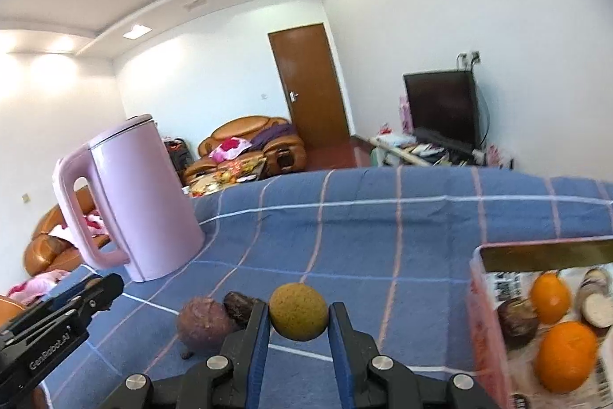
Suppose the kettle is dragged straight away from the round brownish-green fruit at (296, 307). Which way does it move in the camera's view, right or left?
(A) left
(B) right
(A) left

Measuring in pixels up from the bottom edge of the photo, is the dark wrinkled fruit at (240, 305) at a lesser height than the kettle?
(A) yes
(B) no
(A) yes

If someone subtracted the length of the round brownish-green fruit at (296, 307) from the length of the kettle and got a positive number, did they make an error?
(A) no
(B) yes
(A) no

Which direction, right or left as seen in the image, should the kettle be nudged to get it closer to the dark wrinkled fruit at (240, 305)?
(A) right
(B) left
(A) right

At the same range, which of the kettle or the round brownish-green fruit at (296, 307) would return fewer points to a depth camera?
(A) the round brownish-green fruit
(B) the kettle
(A) the round brownish-green fruit

